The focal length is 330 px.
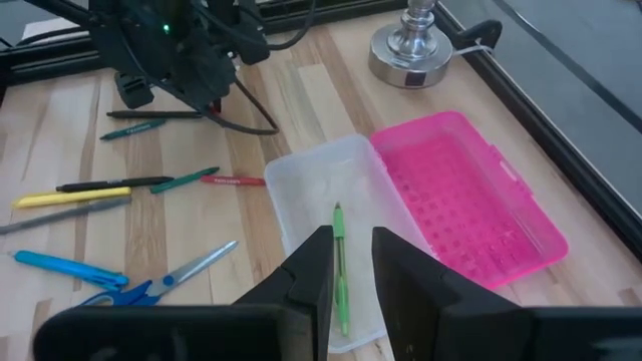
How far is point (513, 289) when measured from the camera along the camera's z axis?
1.098 ft

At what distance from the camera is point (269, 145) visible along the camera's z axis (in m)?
0.442

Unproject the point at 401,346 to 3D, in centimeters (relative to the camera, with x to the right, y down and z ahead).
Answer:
(1.9, 4.0, 7.9)

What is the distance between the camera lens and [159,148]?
443 mm

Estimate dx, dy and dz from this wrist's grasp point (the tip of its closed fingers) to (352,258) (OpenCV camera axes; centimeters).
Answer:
(2.2, 6.2, 24.2)

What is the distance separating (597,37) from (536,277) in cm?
237.7

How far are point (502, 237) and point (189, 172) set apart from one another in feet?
1.261

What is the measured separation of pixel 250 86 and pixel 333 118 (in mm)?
146

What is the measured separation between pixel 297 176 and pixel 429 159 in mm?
172

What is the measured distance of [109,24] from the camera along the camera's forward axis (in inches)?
10.15

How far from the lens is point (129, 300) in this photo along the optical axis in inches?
12.87

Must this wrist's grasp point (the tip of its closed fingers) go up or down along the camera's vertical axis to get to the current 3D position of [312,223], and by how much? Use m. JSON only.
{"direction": "down", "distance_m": 0.027}

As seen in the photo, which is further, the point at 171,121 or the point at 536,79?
the point at 536,79

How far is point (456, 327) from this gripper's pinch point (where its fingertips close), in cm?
5.7

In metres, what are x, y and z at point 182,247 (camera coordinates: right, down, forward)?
(-0.158, 0.071, 0.366)

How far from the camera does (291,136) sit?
1.477ft

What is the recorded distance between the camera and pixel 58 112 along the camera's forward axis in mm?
484

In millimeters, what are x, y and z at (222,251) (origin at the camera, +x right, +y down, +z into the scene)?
(-111, 75, 361)

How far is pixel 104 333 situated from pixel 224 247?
0.343m

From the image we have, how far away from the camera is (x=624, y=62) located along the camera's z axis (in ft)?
5.993

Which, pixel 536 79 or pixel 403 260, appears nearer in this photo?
pixel 403 260

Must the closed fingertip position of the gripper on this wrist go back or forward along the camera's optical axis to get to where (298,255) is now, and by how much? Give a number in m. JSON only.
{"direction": "back", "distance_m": 0.028}

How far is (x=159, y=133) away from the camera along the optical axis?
1.500 feet

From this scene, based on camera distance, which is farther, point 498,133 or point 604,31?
point 604,31

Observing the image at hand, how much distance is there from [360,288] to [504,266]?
15.6 cm

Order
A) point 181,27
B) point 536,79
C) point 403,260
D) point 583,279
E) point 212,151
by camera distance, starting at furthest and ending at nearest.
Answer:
point 536,79 → point 212,151 → point 583,279 → point 181,27 → point 403,260

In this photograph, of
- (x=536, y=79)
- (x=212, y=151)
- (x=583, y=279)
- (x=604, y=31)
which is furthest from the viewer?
(x=604, y=31)
